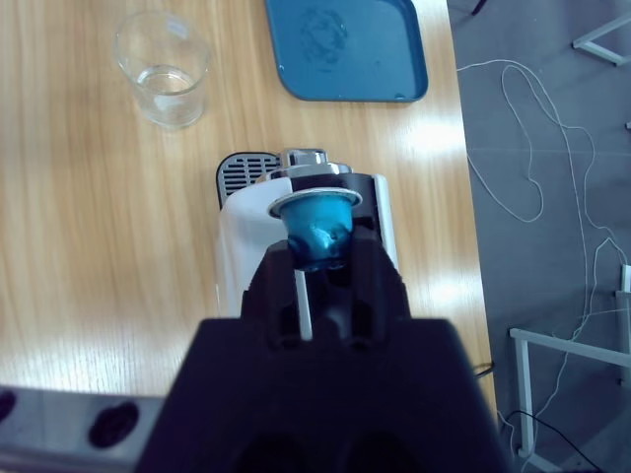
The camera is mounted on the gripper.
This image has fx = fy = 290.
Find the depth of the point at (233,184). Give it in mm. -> Approximately 316 mm
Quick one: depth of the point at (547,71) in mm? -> Approximately 1879 mm
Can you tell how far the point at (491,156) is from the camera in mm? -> Approximately 1634 mm
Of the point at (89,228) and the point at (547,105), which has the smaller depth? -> The point at (89,228)
